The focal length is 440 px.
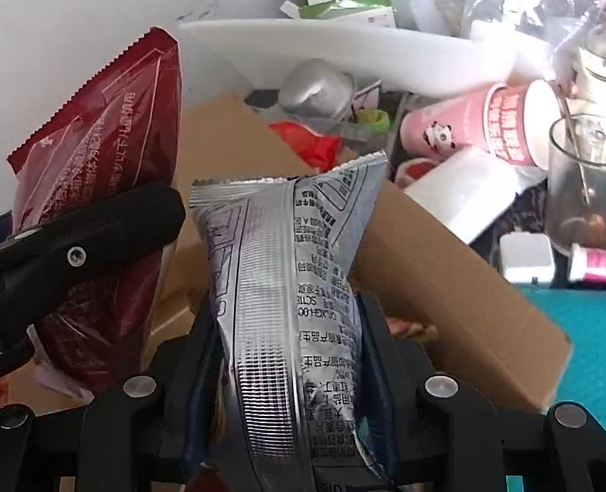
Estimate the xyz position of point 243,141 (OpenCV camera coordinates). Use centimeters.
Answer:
(-5.8, -10.0, 41.2)

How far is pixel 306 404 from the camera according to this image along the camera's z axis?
3.37 inches

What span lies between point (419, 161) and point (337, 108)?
0.365 feet

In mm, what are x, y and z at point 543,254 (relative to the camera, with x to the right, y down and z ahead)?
(203, 13, 332)

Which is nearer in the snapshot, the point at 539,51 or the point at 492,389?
the point at 492,389

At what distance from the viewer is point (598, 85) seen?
1.096 feet

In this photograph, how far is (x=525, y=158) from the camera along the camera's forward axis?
36.6cm

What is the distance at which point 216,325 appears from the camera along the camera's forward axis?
0.098 m

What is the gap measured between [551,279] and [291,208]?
30.5cm

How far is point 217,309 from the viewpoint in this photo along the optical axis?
97 millimetres

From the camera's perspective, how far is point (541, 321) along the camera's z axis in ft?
0.593

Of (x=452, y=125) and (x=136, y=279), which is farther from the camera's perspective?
(x=452, y=125)

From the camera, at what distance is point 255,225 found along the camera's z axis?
0.346 feet

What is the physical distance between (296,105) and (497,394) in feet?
1.234

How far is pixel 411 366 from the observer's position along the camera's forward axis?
8.9cm

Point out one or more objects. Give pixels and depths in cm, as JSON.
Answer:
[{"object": "silver packet", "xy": [291, 329], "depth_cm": 9.2}]

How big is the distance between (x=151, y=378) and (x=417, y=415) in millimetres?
52

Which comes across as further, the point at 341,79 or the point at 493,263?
the point at 341,79
